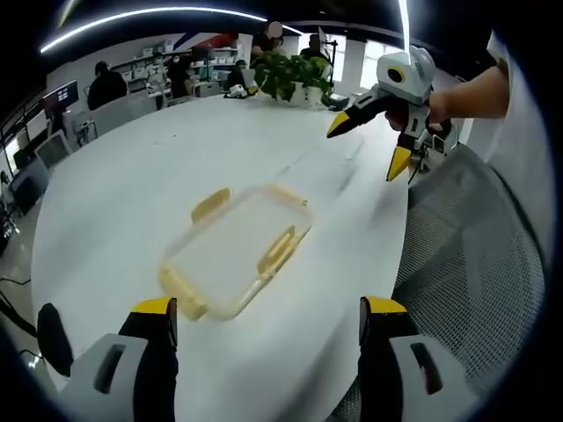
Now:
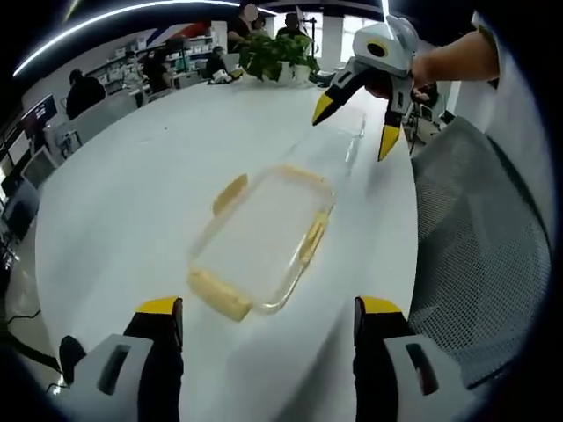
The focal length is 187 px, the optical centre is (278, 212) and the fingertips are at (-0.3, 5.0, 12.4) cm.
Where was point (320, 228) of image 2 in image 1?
[286, 248]
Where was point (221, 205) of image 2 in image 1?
[200, 214]
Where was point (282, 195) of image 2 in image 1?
[262, 213]
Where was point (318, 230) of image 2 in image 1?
[283, 250]
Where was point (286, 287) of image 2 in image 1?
[241, 299]
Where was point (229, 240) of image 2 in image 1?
[201, 247]
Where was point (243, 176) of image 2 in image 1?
[225, 190]
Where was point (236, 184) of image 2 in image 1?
[217, 196]
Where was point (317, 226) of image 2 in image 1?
[280, 246]
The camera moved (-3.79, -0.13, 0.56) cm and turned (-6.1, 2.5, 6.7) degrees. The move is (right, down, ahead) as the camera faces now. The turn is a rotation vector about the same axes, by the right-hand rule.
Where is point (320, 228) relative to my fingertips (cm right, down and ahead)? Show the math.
Match in image 1: (286, 248)
Lens distortion: small
Without the rotation = (286, 248) rotated by (6.1, -2.5, -6.7) degrees = (281, 227)
Disparity in x = 281 - 320 = -39 px
Pixels from centre = 281 - 278 = 3 px
Depth = (focal length * move right - pixels from centre * move ahead) / disparity = (187 * (-3.79) - 3 * 0.56) / (-39) = (-708.73 - 1.68) / (-39) = -710.41 / (-39) = 18.2 cm
Right of the camera = (x - centre x) * depth / focal length = (320 - 278) * 18.2 / 187 = 4.1 cm
Down from the camera = (y - centre y) * depth / focal length = (228 - 212) * 18.2 / 187 = 1.6 cm
Offset = (right, down, depth) - fingertips = (4.1, 1.6, 18.2) - (-0.3, 5.0, 12.4) = (4.4, -3.4, 5.8) cm
Is that point where the fingertips would close? no
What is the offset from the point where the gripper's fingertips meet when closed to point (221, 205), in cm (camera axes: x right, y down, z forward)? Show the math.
Match in image 1: (200, 214)
Lens distortion: too large to triangulate
Depth by eye ~ 18.9 cm
Right of the camera ~ -5.9 cm
Down from the camera ~ -0.8 cm
Offset = (right, down, depth) - fingertips = (-5.9, -0.8, 18.9) - (-0.3, 5.0, 12.4) = (-5.6, -5.8, 6.5) cm
Is that point where the fingertips would close? no
